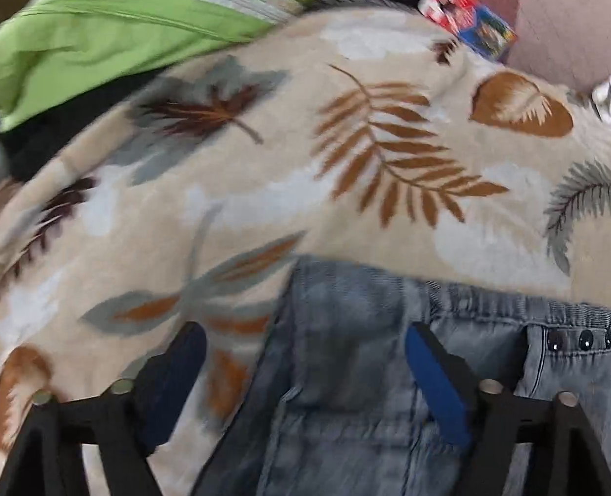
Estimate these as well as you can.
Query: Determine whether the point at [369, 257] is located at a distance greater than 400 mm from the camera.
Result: No
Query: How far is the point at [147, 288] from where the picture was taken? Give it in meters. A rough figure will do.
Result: I'd estimate 0.18 m.
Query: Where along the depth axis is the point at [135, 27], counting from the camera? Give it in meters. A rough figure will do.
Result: Around 0.18 m.
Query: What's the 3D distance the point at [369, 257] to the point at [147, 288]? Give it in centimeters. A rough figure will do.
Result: Best guess: 14 cm.
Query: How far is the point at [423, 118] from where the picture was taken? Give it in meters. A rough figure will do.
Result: 0.21 m, roughly.
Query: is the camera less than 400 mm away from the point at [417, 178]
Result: Yes
